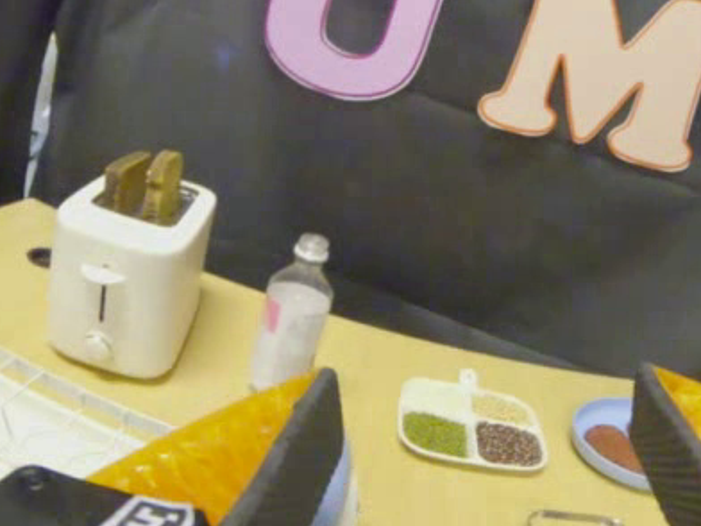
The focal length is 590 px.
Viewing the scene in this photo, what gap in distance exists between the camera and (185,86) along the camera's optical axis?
2.973 feet

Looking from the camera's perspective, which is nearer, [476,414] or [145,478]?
[145,478]

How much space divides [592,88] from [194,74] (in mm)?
641

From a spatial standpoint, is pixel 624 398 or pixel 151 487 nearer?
pixel 151 487

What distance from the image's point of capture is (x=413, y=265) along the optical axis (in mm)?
931

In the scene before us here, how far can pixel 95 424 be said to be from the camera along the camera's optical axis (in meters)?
0.468

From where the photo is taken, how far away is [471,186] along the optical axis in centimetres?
87.2

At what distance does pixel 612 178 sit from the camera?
824mm

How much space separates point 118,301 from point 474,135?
580mm

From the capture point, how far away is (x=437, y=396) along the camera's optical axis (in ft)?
2.172

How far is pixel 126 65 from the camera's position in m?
0.910

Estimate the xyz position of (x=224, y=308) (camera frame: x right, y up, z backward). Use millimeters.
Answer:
(-171, -74, -782)

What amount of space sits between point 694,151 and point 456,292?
0.463 meters

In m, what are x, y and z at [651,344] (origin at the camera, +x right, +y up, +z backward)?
(0.486, -0.176, -0.882)

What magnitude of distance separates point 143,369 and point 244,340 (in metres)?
0.168

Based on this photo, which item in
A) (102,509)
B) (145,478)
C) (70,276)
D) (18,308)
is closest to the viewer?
(102,509)

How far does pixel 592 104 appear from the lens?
79.7cm

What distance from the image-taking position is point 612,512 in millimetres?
496

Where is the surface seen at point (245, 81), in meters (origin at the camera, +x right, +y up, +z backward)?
(-0.177, 0.318, -0.884)

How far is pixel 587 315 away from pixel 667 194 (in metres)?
0.262

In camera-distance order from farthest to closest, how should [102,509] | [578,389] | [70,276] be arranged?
[578,389] → [70,276] → [102,509]

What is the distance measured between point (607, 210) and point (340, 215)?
41.9cm

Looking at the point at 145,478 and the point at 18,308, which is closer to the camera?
the point at 145,478
